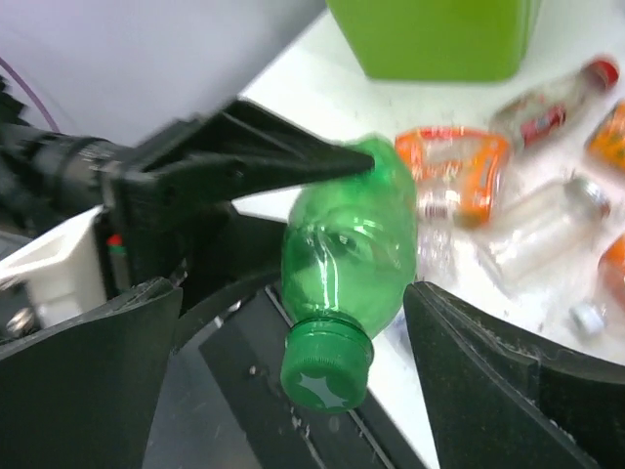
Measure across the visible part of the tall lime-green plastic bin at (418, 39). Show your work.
Real size: about 23.5 cm
Opposite edges: (348, 40), (528, 40)
Size in the image = 528 - 348 = 180 px
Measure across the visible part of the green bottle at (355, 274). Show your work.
Real size: about 5.7 cm
Opposite edges: (281, 272), (414, 276)
Size in the image = sqrt((414 - 281)^2 + (276 - 272)^2) = 133 px
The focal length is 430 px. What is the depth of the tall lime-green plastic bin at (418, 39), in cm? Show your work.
Distance from the camera = focal length * real size / size in the image = 430 * 23.5 / 180 = 56.1 cm
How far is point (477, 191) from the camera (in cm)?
47.7
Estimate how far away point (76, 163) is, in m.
0.191
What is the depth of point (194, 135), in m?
0.195
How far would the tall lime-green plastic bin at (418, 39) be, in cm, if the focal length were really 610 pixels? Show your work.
Distance from the camera = focal length * real size / size in the image = 610 * 23.5 / 180 = 79.6 cm
